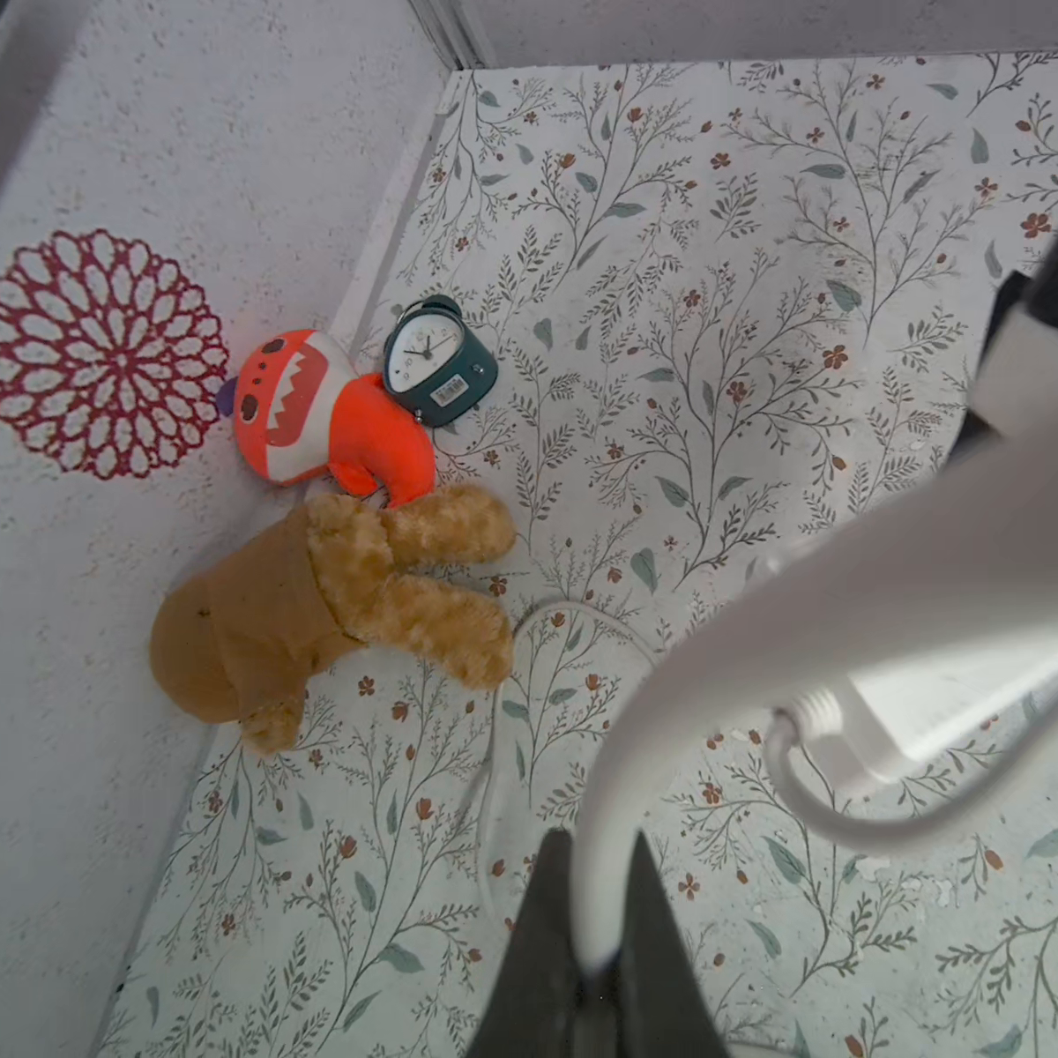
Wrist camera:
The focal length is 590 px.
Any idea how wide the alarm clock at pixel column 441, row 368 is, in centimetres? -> approximately 8.6cm
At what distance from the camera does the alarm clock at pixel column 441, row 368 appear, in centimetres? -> approximately 49.3cm
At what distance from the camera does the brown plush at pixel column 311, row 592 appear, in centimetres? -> approximately 42.6cm
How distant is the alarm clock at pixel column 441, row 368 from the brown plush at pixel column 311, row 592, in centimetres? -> approximately 19.4cm
